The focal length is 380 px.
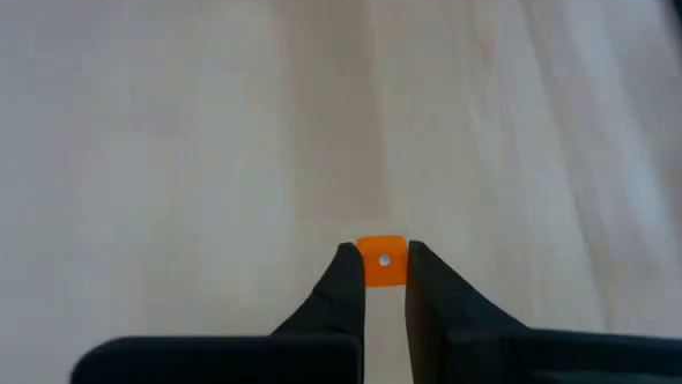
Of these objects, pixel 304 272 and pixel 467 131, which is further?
pixel 467 131

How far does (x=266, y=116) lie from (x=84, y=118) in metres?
0.093

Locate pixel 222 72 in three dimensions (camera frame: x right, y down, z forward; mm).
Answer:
(-66, -67, 207)

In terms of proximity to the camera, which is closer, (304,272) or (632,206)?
(304,272)

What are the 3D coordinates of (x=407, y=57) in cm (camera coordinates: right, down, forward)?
(4.0, -8.1, 22.6)

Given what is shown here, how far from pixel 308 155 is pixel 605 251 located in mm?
170

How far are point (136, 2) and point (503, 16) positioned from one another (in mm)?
226

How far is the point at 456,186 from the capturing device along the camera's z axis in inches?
8.04

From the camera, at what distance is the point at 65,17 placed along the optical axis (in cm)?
20.5

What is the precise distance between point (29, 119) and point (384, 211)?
0.187 m

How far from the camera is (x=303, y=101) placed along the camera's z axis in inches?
8.21

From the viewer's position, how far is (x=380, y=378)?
170 millimetres

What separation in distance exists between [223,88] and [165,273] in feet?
0.334

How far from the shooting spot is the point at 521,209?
20.5 cm

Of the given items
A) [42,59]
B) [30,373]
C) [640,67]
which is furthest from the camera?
[640,67]

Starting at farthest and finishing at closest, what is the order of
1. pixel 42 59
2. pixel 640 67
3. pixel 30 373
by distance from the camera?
pixel 640 67
pixel 42 59
pixel 30 373

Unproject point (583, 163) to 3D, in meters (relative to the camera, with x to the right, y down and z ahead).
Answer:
(0.141, -0.016, 0.219)

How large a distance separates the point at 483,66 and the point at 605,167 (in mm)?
93

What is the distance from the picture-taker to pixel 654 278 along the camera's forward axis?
0.203 m

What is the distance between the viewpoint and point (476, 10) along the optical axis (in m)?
0.243

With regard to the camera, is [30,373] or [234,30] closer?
[30,373]

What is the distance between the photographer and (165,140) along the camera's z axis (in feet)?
0.629

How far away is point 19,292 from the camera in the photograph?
0.163m
